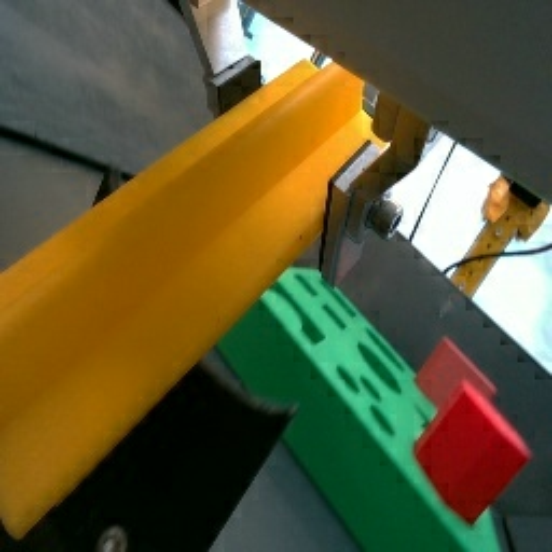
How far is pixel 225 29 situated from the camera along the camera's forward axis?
0.13m

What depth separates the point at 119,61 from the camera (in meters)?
0.38

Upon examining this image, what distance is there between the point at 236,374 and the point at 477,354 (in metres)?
0.38

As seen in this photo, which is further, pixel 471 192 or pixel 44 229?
pixel 471 192

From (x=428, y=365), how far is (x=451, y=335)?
13.5cm

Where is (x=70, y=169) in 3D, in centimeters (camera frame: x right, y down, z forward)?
(-18.4, -7.4, 30.8)

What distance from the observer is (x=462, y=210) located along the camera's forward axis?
2.19m

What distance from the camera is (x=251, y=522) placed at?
0.18 meters

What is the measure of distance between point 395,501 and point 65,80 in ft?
1.25

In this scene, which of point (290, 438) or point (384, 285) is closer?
point (290, 438)

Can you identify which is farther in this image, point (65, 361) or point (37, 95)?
point (37, 95)

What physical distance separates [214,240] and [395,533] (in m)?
0.19

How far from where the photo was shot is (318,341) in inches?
11.39

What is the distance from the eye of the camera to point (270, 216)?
4.45 inches

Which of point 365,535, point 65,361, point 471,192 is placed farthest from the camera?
point 471,192

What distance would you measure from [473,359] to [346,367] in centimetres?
30.3

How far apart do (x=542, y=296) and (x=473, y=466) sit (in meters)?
2.12

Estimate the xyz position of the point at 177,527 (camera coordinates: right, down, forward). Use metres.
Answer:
(-0.036, 0.074, 0.131)

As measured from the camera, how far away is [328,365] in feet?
0.80

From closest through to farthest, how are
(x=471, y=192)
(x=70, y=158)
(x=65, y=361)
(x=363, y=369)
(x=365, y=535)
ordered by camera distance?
(x=65, y=361) < (x=365, y=535) < (x=363, y=369) < (x=70, y=158) < (x=471, y=192)

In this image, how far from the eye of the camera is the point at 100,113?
1.138 ft

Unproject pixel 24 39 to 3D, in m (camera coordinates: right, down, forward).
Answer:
(-0.211, -0.153, 0.287)

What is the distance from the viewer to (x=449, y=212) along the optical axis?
221.6 cm
